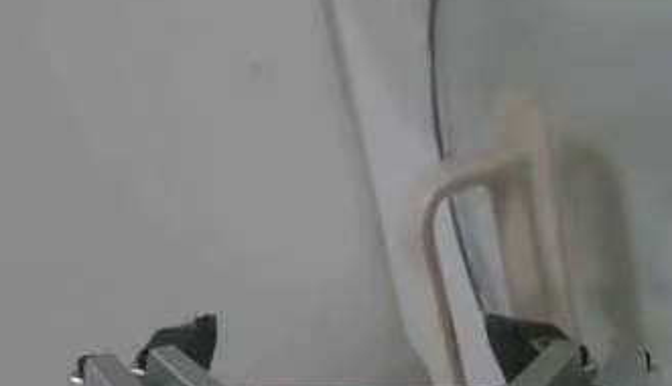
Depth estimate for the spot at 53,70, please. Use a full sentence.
The image puts the spot at 53,70 at a depth of 49.2 cm.
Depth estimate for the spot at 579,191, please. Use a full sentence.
The image puts the spot at 579,191 at a depth of 26.4 cm.
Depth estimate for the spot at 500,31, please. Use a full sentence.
The image puts the spot at 500,31 at a depth of 26.6 cm.
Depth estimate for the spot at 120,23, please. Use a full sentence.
The image puts the spot at 120,23 at a depth of 49.6 cm.
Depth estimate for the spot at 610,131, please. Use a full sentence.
The image puts the spot at 610,131 at a depth of 21.5 cm.
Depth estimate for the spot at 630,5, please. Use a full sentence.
The image puts the spot at 630,5 at a depth of 18.7 cm.
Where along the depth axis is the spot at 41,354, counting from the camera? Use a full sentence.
The distance between the camera and the spot at 41,354 comes out to 53.1 cm.
